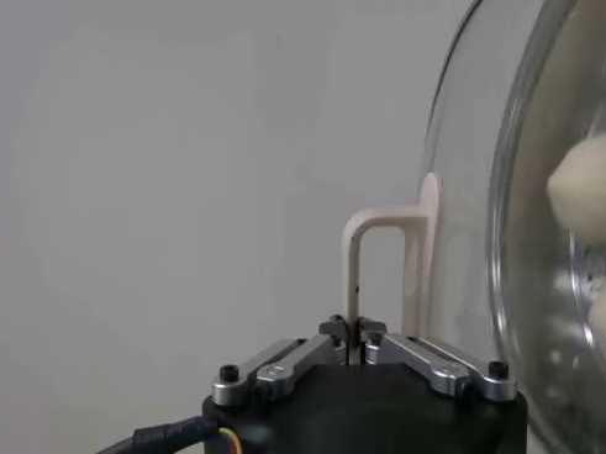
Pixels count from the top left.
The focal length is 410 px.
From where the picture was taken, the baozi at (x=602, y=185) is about 25.2 cm away.
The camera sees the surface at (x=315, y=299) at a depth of 56.3 cm.
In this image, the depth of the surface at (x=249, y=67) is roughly 53.5 cm.
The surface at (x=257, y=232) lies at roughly 56.0 cm from the camera.
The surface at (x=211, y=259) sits 57.3 cm from the camera.
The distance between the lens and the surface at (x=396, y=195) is 53.3 cm.
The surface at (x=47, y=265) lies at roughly 60.3 cm from the camera.
